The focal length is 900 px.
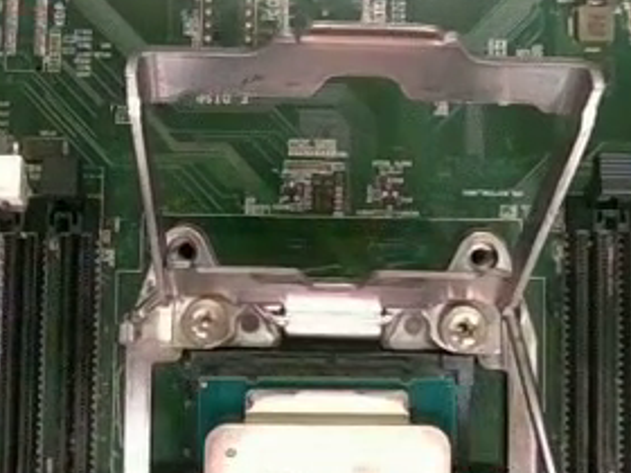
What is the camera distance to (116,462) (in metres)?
0.167

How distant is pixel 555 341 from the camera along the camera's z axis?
6.67 inches

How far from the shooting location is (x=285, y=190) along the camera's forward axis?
0.168 meters

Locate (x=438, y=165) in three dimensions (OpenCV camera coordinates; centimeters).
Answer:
(2.3, -1.4, 16.9)

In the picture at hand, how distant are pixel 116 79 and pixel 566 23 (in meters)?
0.086

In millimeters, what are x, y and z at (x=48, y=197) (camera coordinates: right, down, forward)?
(-47, -7, 157)

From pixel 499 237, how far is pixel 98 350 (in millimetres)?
77

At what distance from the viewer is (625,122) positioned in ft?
0.560

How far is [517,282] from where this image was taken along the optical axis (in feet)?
0.552

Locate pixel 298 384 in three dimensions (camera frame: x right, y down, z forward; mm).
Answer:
(-3, 26, 163)

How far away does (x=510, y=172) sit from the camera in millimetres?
170

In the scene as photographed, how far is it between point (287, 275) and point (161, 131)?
0.118ft

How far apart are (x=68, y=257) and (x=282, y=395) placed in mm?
46

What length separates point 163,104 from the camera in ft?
0.546

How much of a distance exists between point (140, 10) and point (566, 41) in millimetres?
81

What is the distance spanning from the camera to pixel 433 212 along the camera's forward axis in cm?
16.9

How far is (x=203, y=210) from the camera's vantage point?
0.168 metres

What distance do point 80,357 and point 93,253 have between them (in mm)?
19
